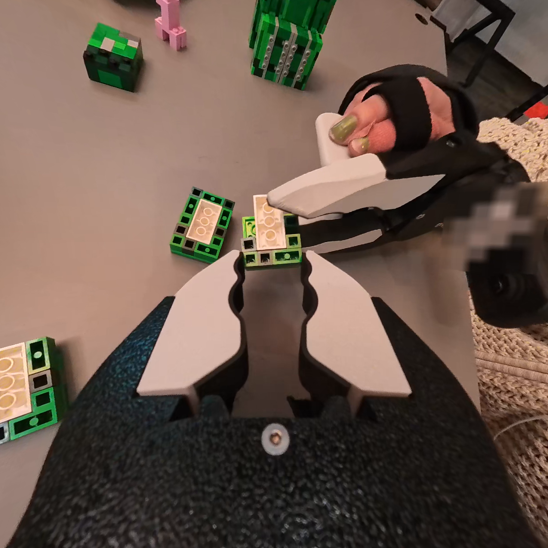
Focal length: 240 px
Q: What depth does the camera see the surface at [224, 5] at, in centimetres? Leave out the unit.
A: 29.7
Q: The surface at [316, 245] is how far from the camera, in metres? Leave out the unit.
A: 0.157
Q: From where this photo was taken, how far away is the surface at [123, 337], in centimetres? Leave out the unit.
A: 14.5
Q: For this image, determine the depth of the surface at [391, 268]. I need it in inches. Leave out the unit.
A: 9.4
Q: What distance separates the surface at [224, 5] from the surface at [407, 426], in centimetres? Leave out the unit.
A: 45.0
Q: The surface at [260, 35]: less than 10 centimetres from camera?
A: No
